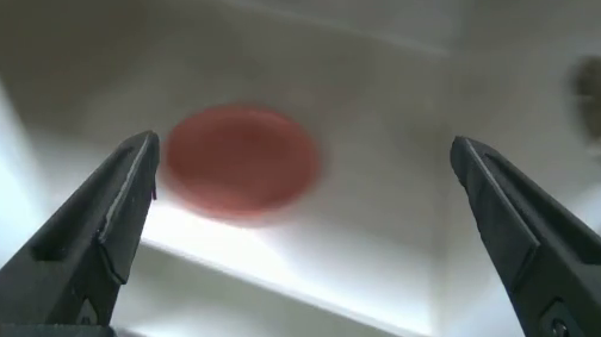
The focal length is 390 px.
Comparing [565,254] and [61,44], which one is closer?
[565,254]

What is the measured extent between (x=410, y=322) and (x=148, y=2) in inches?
24.70

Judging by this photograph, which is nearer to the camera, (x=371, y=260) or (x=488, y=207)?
(x=488, y=207)

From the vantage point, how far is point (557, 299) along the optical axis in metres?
0.081

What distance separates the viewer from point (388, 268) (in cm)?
39.5

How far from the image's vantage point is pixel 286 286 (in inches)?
14.23

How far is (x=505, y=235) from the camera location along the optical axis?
0.324 feet

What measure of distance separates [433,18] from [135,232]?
24.02 inches

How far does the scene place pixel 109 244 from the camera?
0.278 ft

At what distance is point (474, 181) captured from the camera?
0.117m

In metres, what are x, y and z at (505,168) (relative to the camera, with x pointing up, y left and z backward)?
(0.000, -0.056, -0.110)

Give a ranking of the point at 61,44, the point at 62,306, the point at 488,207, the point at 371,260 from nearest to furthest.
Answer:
the point at 62,306 → the point at 488,207 → the point at 371,260 → the point at 61,44

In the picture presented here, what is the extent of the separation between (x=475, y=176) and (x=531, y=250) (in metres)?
0.032

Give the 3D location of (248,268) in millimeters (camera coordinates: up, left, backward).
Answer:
(-94, 49, -366)

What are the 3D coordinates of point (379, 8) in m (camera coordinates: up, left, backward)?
(0.251, -0.124, -0.613)

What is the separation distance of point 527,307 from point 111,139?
451 mm

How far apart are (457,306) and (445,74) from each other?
39.4 cm

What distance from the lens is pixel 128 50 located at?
1.882ft

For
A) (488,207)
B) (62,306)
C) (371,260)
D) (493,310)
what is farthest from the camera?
(371,260)

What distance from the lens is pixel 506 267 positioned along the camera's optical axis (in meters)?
0.098

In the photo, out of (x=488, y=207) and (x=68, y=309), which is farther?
(x=488, y=207)

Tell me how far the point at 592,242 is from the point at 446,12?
58.6 centimetres

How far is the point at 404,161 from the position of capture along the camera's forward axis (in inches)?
20.36
